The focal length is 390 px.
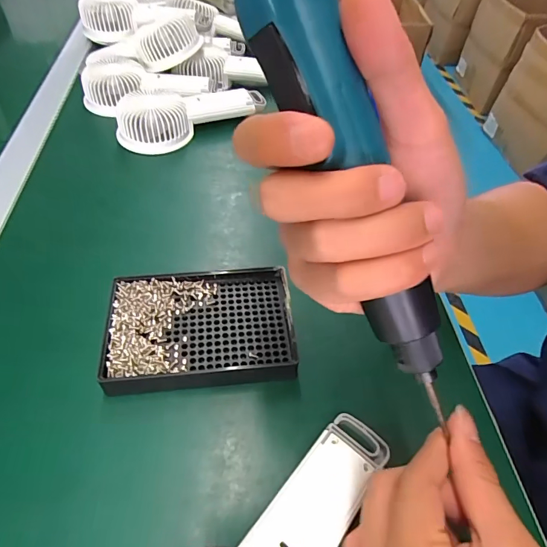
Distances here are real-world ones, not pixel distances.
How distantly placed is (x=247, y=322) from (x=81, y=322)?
138mm

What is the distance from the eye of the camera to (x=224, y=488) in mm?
245

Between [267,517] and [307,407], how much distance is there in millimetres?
82

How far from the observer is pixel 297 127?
13.2 centimetres

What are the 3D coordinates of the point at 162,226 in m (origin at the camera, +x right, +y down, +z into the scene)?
(-0.110, -0.047, 0.384)

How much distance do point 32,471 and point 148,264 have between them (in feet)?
0.577

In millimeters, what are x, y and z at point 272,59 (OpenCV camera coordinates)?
(0, -75, 136)

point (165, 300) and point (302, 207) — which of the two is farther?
point (165, 300)

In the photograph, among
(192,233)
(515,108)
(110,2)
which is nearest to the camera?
(192,233)

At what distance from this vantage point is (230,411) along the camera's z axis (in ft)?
0.903

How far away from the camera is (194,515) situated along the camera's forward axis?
9.26 inches

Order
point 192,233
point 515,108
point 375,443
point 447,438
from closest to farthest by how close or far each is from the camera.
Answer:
point 447,438
point 375,443
point 192,233
point 515,108

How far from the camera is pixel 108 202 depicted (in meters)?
0.400

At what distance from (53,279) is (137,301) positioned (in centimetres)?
9.8

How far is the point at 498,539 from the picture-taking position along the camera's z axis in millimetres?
161

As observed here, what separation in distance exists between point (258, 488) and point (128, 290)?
17.0 cm

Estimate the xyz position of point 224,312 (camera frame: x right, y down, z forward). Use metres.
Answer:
(-0.039, 0.030, 0.307)

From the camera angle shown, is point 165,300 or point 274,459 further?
point 165,300

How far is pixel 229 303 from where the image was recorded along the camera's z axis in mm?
313

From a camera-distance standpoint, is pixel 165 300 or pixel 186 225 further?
pixel 186 225

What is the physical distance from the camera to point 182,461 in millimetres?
255

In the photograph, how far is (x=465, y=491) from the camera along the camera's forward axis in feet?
0.588

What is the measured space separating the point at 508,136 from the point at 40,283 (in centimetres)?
180.9
